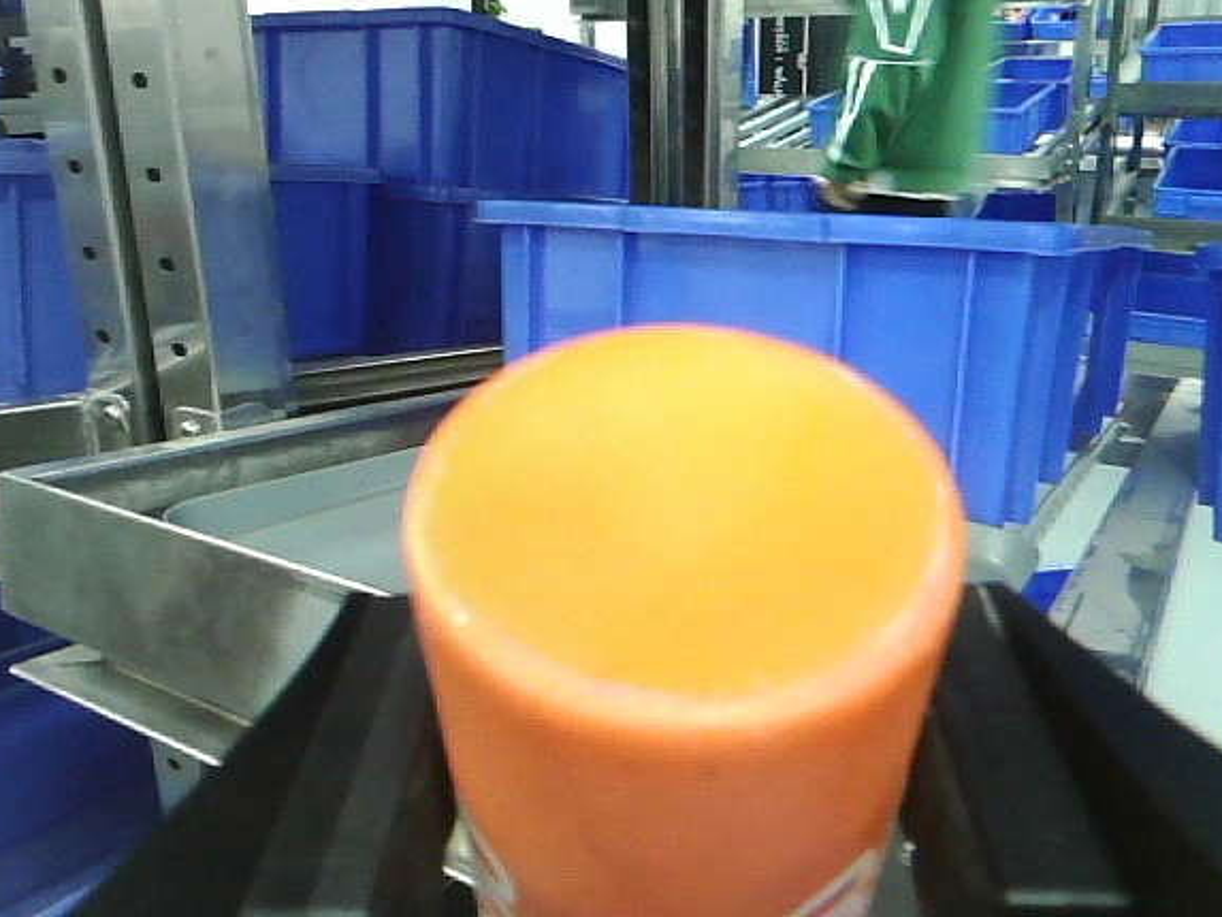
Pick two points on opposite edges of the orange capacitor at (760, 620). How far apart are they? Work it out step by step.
Actual size: about 4.1 cm
Edges: (416, 620), (954, 620)
Size in pixels = 954 - 416 = 538 px
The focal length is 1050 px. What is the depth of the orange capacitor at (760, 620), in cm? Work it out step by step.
Depth = focal length * actual size / size in pixels = 1050 * 4.1 / 538 = 8.0 cm
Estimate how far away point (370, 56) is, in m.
0.964
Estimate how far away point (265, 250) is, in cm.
62.7
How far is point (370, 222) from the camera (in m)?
0.988
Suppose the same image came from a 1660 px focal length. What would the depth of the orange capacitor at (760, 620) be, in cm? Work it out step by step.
Depth = focal length * actual size / size in pixels = 1660 * 4.1 / 538 = 12.7 cm
